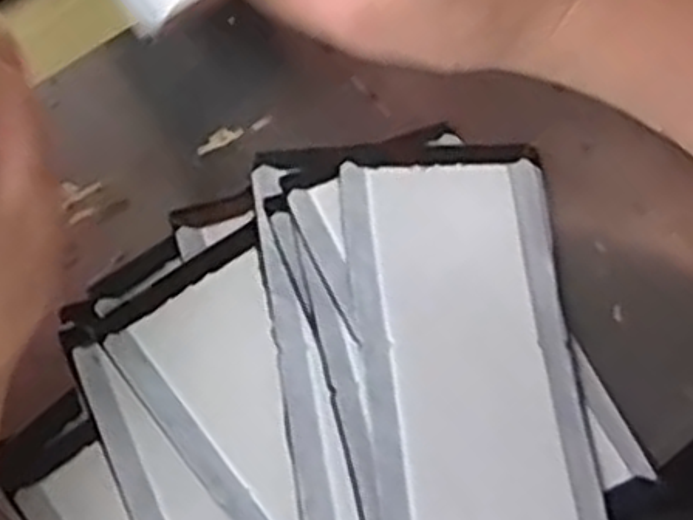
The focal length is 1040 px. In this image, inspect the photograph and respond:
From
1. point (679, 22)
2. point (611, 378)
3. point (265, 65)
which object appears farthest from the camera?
point (265, 65)

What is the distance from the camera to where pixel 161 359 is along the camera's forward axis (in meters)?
0.335

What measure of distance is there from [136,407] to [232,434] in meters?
0.032

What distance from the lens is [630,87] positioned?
1.088ft

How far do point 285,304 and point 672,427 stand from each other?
135 millimetres

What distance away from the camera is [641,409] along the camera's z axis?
0.351 m

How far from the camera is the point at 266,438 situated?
0.326 meters

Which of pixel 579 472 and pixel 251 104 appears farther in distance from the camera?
pixel 251 104

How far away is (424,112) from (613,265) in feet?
0.287

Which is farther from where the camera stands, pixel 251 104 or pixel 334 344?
pixel 251 104

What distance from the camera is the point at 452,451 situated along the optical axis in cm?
32.2

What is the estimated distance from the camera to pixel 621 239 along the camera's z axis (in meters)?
0.376

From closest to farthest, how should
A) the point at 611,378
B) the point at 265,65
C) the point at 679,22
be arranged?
the point at 679,22 < the point at 611,378 < the point at 265,65

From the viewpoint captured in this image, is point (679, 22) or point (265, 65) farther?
point (265, 65)

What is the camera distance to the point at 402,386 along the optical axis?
0.327 meters

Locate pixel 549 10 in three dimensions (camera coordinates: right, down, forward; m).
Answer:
(0.062, -0.076, 0.316)

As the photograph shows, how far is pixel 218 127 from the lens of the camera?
1.245 ft

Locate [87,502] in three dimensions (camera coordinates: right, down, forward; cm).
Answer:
(-8.0, 7.5, 32.1)

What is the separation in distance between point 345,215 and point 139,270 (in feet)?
0.237

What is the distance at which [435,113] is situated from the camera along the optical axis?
38.4 centimetres

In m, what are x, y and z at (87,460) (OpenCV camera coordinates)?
(-0.082, 0.063, 0.326)

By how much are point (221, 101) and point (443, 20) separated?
10.7 cm

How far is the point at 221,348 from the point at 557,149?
0.144m
